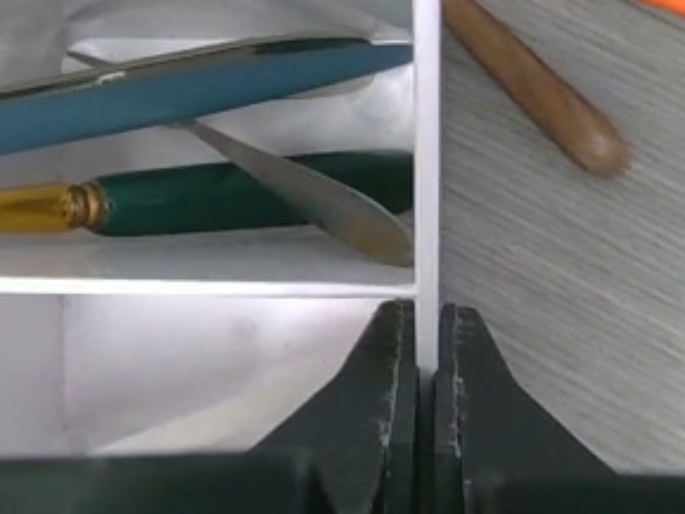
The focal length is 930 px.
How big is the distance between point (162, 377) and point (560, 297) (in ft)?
0.322

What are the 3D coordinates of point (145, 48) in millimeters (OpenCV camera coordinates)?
(-46, -49, 223)

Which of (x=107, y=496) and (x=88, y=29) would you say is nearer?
(x=107, y=496)

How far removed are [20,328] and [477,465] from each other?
0.520 ft

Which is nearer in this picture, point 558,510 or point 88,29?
point 558,510

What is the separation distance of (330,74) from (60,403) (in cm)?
10.6

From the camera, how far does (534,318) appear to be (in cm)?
21.6

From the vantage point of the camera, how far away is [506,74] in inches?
8.26

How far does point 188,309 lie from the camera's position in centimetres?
22.9

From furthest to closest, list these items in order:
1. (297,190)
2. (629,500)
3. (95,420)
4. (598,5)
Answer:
(95,420), (598,5), (297,190), (629,500)

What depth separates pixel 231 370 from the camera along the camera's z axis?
0.753 feet

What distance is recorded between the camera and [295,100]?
21.7cm

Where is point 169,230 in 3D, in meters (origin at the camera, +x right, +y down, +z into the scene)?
(-0.034, -0.005, 0.188)

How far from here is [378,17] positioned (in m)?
0.198

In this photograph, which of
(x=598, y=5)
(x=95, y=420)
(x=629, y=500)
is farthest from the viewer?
(x=95, y=420)

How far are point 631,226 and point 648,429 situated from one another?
4.8cm

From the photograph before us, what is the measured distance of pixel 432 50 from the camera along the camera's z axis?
0.100 metres

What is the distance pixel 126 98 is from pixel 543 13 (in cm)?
9.9

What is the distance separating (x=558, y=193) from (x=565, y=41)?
0.116 feet

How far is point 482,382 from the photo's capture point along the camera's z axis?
0.353ft

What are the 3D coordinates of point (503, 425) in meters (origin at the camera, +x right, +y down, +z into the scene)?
(0.017, 0.017, 0.095)

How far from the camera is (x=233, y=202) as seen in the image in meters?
0.190
